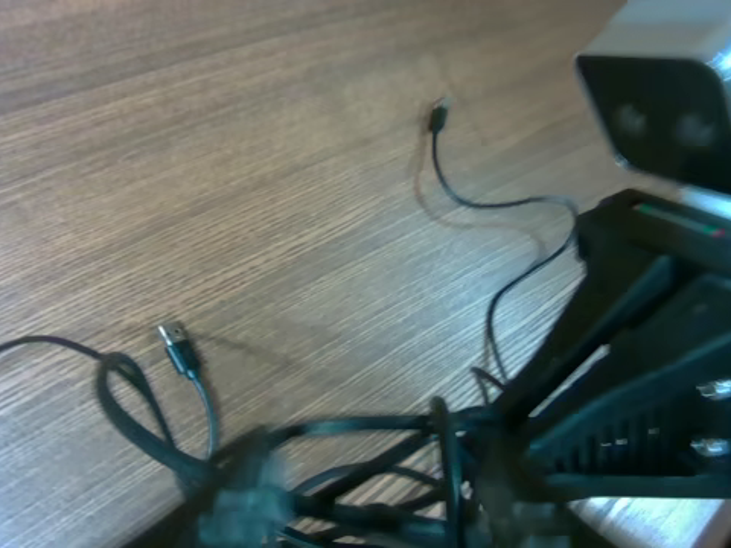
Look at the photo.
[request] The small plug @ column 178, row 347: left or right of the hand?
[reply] Left
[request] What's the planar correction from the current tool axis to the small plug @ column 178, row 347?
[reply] 11.5cm to the left; 8.6cm down
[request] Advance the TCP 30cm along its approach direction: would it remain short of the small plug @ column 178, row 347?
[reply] No
